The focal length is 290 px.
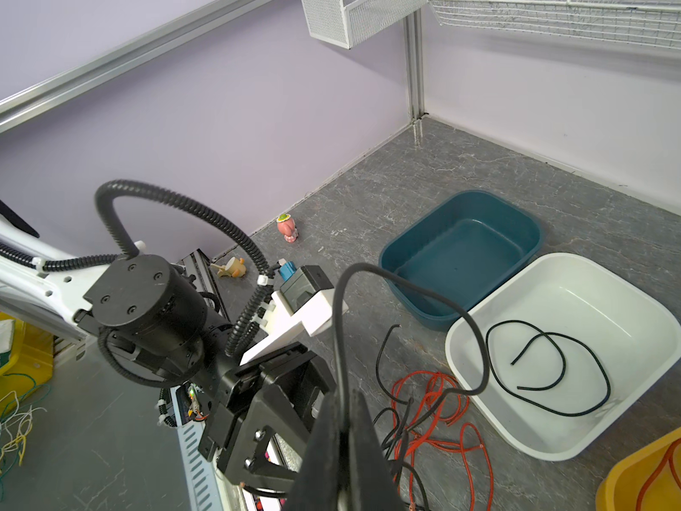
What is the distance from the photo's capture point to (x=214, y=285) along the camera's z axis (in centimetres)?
64.6

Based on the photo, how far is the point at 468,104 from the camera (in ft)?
2.35

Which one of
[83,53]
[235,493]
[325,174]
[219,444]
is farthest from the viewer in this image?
[325,174]

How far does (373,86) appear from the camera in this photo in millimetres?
745

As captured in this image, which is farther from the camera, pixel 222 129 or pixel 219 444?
pixel 222 129

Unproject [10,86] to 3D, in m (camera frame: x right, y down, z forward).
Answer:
(-0.488, -0.234, 0.417)

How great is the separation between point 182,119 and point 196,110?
33 millimetres

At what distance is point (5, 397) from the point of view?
1.836 ft

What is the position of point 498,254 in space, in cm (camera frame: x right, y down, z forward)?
(27.8, -0.3, 50.2)

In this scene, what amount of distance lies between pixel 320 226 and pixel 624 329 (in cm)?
53.4

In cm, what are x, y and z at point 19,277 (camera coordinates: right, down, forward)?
(-30.3, 1.9, 27.2)

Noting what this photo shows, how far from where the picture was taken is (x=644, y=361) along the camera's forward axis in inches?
13.73

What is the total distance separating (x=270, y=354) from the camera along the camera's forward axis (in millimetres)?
245

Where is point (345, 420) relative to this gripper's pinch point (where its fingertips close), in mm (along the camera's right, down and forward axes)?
(2, -5, -16)

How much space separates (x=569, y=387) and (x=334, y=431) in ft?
1.41

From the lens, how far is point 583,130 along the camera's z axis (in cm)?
54.0

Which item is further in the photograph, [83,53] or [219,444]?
[83,53]

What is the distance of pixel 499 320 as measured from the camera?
17.14 inches

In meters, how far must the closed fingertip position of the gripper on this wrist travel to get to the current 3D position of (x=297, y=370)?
0.17

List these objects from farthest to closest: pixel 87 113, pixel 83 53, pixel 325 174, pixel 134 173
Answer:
pixel 325 174 > pixel 134 173 > pixel 87 113 > pixel 83 53

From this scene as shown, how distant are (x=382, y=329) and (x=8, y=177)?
65.6 centimetres

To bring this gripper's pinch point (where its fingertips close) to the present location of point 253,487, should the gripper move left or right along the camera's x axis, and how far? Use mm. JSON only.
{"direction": "left", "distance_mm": 62}

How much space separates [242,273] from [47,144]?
1.240 ft

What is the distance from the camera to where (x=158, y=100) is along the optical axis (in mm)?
515

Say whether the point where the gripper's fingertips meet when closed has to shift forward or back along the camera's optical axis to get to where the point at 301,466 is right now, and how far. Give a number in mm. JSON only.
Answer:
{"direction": "back", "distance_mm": 29}

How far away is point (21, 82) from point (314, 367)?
585 millimetres

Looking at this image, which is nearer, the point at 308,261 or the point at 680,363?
the point at 680,363
